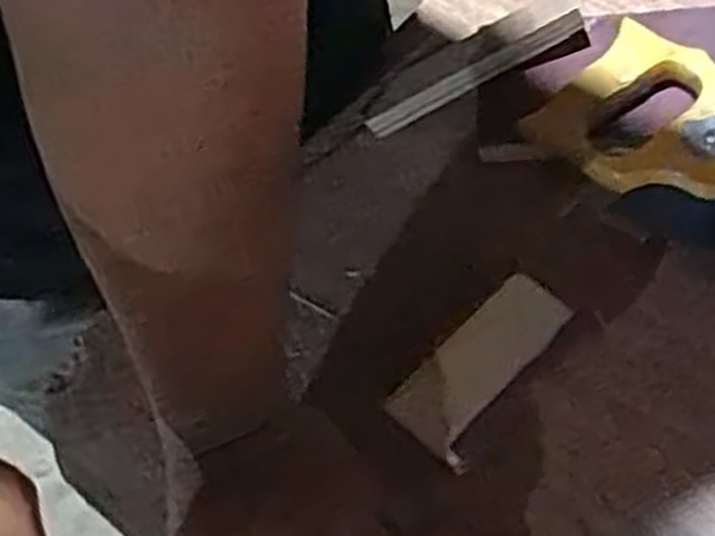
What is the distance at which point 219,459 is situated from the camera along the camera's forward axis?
16.81 inches

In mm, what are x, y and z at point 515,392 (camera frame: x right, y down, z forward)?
(82, 64, 472)

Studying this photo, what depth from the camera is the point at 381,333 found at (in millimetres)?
549

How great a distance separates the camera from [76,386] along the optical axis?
54.2 centimetres

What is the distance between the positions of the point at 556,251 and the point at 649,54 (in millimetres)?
121

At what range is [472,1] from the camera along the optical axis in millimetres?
600

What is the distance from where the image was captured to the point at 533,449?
458 millimetres

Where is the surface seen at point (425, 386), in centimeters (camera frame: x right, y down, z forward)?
(3.6, 5.8, 46.2)

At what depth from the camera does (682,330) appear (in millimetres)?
461

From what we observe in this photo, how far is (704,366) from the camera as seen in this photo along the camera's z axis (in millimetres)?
453

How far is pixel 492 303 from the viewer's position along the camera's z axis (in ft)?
1.551

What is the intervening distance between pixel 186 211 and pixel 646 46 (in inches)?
11.56

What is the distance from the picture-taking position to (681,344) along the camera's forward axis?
459 millimetres

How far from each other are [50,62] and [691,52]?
333mm

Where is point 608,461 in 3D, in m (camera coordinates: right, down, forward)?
(0.124, 0.095, 0.445)
